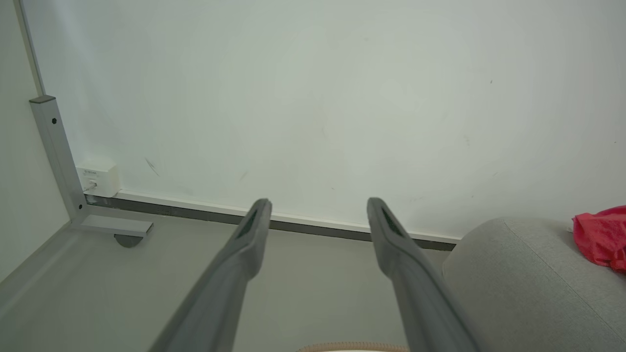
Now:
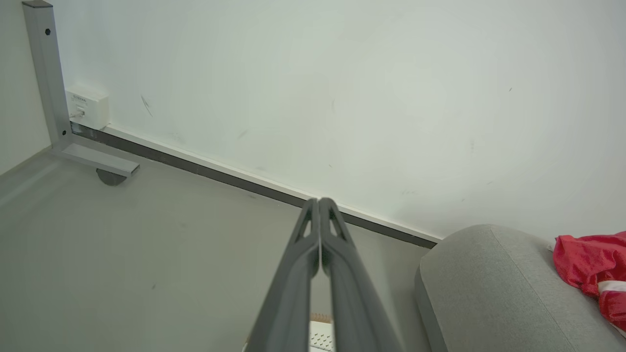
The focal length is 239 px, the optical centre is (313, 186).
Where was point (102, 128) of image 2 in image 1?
[115, 194]
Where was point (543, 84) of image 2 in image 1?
[521, 70]
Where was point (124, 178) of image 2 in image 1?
[140, 238]
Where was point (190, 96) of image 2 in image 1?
[190, 150]
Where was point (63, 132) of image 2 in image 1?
[80, 206]
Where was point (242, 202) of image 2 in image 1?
hidden
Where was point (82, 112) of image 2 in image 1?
[94, 184]
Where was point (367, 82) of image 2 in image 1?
[350, 105]
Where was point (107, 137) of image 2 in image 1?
[120, 202]
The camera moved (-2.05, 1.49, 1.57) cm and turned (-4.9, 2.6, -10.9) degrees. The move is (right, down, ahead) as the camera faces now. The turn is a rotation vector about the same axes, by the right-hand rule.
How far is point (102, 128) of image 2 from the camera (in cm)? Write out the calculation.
Match in image 1: (115, 194)
Lens distortion: too large to triangulate
Depth ~ 65.2 cm
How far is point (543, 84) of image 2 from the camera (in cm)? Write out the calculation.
Match in image 1: (521, 70)
Lens distortion: too large to triangulate
Depth ~ 58.7 cm
